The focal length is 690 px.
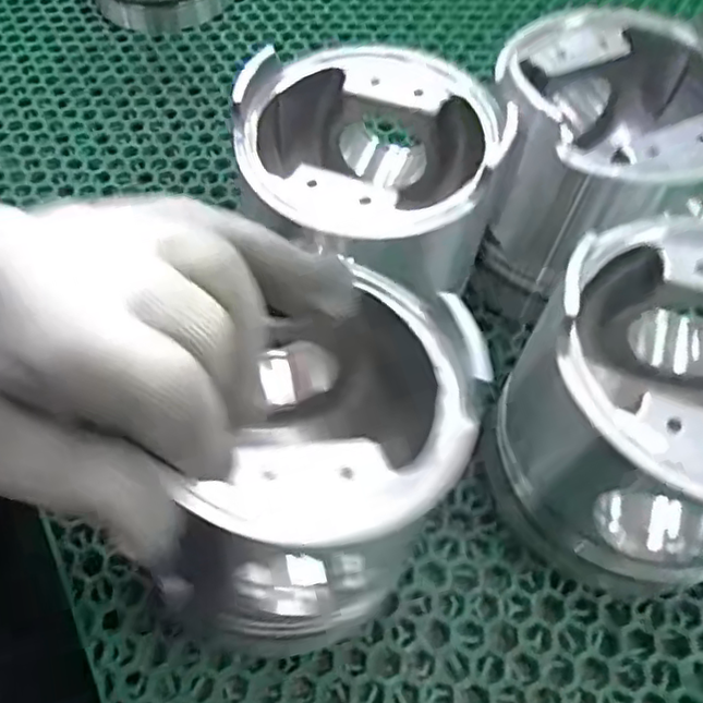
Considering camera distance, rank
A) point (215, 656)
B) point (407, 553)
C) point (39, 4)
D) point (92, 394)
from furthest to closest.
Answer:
point (39, 4) → point (407, 553) → point (215, 656) → point (92, 394)

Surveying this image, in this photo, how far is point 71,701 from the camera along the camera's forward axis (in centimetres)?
37.9

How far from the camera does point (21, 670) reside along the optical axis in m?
0.38

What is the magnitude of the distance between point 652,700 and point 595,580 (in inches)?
1.61

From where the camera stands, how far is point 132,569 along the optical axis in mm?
264

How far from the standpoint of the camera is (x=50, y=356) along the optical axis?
0.15 m

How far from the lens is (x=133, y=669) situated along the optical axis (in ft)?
0.81

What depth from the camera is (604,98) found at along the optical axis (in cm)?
31.1

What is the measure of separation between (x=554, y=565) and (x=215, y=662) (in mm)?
132

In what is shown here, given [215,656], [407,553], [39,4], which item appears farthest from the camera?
[39,4]

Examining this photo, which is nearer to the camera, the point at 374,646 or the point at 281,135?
the point at 374,646

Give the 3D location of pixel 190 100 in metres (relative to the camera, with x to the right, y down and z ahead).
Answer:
(-0.097, -0.149, 0.399)

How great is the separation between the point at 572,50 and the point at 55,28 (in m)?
0.33

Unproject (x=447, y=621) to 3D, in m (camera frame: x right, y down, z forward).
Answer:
(0.034, 0.099, 0.265)

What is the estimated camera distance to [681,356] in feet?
0.86

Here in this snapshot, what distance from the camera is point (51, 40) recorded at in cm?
43.1

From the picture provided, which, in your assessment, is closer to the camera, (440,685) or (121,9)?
(440,685)

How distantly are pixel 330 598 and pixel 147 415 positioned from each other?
8.9 cm

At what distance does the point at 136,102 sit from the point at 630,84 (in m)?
0.26

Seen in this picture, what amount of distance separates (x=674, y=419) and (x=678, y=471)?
17mm

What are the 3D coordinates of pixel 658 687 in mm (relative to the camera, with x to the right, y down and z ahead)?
(105, 116, 259)

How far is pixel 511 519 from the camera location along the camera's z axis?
287mm

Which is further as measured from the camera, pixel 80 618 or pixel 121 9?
pixel 121 9
